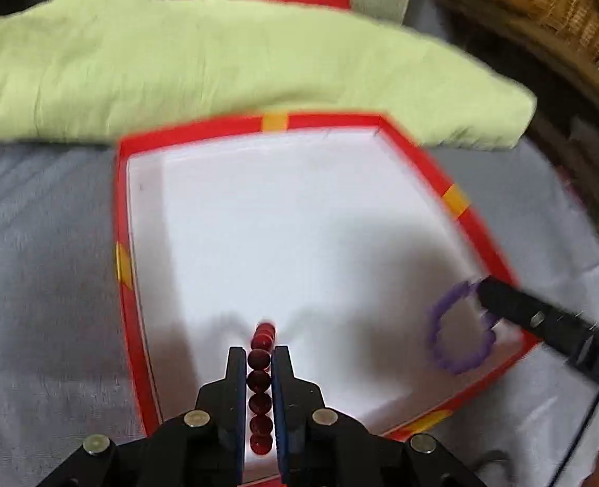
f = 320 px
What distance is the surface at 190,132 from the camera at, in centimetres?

25.6

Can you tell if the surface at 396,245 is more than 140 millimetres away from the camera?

Yes.

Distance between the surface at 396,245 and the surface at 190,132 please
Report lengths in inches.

7.7

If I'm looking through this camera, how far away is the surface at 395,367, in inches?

7.1

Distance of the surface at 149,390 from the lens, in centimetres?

14.0

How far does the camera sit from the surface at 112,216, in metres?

0.214

